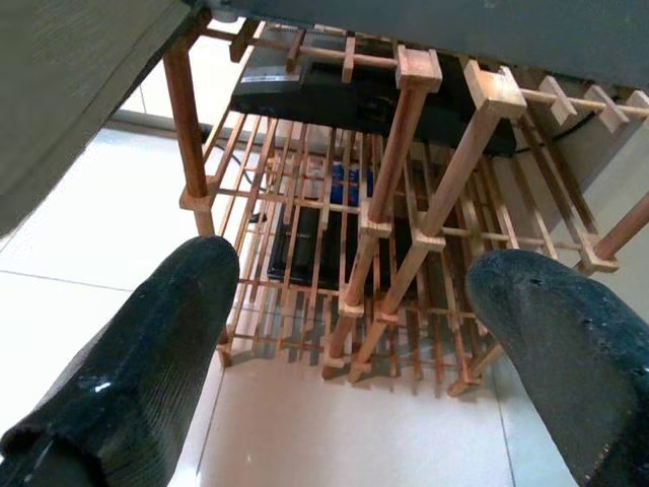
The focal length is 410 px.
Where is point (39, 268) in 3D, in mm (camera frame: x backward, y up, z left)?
(-853, -65, 595)

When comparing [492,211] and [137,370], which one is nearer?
[137,370]

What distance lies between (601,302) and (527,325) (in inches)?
0.62

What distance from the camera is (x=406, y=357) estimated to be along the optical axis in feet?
2.73

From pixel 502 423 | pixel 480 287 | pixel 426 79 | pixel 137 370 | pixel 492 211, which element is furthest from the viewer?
pixel 502 423

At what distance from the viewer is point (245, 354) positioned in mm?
802

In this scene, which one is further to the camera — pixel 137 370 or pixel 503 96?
pixel 503 96

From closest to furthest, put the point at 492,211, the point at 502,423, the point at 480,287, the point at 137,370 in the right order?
the point at 137,370, the point at 480,287, the point at 492,211, the point at 502,423

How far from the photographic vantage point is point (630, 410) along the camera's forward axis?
5.8 centimetres

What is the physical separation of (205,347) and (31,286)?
93.5cm

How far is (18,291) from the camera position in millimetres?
816

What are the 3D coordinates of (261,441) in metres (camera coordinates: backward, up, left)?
(-0.704, -0.352, 0.108)

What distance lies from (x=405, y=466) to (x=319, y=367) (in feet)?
0.74

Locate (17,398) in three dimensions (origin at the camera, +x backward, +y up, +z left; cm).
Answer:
(-69.0, -27.1, 51.5)

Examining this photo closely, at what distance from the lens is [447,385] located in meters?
0.81

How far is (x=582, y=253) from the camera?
0.49m

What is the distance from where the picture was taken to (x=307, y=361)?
80.9 cm

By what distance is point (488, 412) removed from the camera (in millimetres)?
768

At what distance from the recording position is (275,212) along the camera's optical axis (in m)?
0.96

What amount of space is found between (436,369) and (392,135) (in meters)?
0.58

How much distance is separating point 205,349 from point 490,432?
0.80 metres

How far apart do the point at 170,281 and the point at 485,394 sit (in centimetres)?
85.1

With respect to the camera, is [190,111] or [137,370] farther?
[190,111]
